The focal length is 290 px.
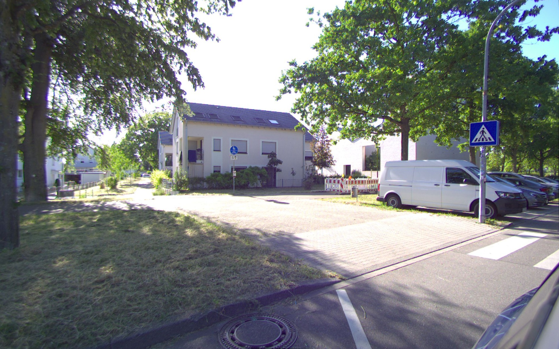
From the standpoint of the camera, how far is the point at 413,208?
1251 centimetres

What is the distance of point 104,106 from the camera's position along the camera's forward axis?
17.0m

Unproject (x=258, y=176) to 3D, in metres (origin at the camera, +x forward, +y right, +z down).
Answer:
(33.31, -2.01, 0.59)

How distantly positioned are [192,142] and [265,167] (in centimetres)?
874

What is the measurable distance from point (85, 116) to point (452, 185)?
2083 cm

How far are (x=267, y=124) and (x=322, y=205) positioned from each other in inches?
850

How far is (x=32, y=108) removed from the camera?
42.1 feet

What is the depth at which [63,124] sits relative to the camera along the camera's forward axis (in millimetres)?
17768

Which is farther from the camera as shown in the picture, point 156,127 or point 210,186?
point 156,127

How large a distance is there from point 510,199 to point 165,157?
55.6 m

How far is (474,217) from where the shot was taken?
9.65 metres

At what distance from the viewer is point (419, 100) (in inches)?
793

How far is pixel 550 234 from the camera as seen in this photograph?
7.32 metres

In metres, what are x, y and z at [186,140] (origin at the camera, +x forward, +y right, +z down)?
(29.77, -9.23, -3.05)

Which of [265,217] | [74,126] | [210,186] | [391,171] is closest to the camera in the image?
[265,217]

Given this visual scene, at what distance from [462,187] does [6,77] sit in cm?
1261

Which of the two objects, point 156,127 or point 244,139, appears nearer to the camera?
point 244,139

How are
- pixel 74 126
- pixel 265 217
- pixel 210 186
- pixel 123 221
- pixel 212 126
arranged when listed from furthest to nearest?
1. pixel 212 126
2. pixel 210 186
3. pixel 74 126
4. pixel 265 217
5. pixel 123 221

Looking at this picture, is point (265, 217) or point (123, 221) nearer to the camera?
point (123, 221)

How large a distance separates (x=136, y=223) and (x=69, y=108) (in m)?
14.8

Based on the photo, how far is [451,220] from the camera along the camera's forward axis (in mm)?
9259

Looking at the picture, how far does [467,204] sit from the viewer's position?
408 inches

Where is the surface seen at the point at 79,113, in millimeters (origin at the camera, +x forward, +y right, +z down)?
(18460, -12507, -3521)
